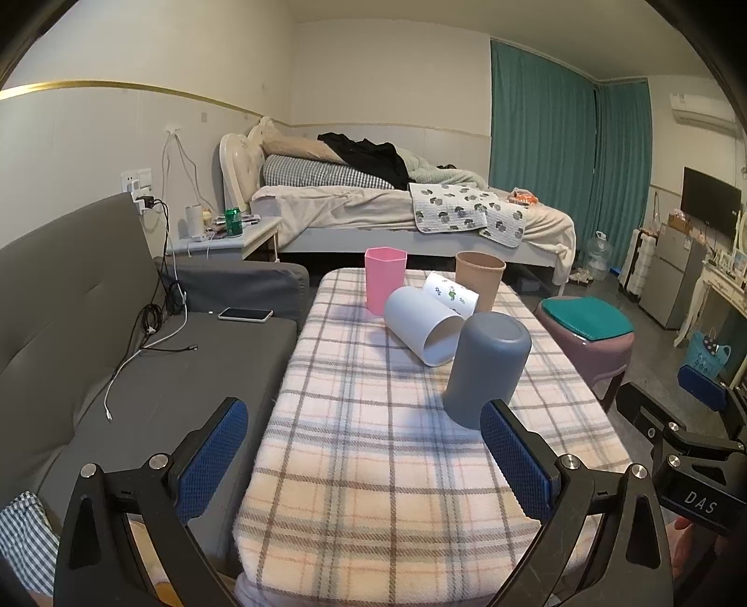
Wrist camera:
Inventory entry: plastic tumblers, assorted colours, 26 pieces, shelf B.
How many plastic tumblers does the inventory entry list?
26 pieces
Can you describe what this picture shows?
A gripper's two jaws reach toward several plastic cups on a cloth-covered table in a room with a sofa, a bed and curtains.
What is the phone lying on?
The phone is lying on the grey sofa.
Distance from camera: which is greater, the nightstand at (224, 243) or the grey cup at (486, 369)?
the nightstand
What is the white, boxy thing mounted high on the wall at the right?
It is an air conditioner.
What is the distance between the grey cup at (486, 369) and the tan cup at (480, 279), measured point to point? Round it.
24 cm
